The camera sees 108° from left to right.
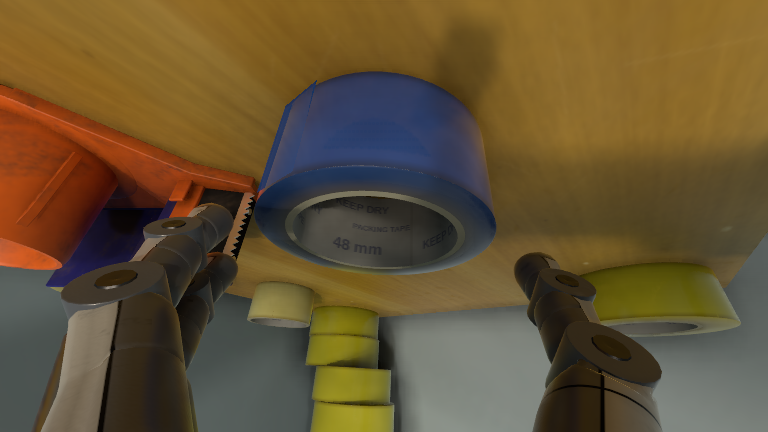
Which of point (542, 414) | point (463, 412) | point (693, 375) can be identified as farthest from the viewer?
point (463, 412)

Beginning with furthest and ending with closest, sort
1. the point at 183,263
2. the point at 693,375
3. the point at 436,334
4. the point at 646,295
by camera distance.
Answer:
the point at 436,334, the point at 693,375, the point at 646,295, the point at 183,263

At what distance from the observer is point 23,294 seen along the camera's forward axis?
30.6cm

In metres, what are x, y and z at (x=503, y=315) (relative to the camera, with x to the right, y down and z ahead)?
(0.188, 0.156, 0.442)

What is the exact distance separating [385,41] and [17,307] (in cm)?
46.9

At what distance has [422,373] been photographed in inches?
19.09

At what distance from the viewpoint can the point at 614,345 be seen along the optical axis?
73 mm

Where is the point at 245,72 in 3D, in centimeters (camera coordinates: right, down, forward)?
(-5.6, -5.8, 11.4)

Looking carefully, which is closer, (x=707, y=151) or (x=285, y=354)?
(x=707, y=151)

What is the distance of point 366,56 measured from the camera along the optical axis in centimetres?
10.5

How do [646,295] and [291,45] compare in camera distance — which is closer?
[291,45]

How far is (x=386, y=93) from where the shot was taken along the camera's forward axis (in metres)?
0.104

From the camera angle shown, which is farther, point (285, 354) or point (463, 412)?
point (285, 354)

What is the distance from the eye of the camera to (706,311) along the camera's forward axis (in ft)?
0.769

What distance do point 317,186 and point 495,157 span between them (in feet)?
0.326

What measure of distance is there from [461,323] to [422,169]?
452mm

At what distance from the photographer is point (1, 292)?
296mm

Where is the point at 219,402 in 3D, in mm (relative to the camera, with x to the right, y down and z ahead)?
(-244, 277, 419)

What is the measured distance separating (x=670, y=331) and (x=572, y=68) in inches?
13.84

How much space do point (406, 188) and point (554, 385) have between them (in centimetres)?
6.5

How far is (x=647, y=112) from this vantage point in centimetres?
12.0

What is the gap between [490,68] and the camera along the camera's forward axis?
4.21 inches

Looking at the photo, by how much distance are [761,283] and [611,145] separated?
34.6 centimetres
